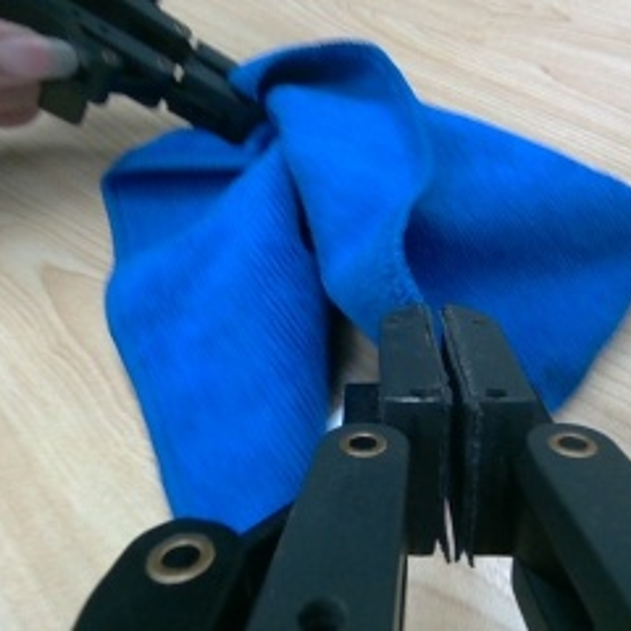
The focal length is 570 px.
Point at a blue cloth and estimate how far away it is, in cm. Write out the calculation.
Pixel: (506, 211)
Opposite edges: (119, 346), (579, 164)
Span in the image = √((579 − 119)² + (346 − 164)²) = 495 px
Physical span ≈ 16.5 cm
Distance = focal length × physical span / span in the image = 570 × 16.5 / 495 = 19.0 cm
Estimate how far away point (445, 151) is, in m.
0.194
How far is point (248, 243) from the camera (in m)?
0.190
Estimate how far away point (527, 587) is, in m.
0.069
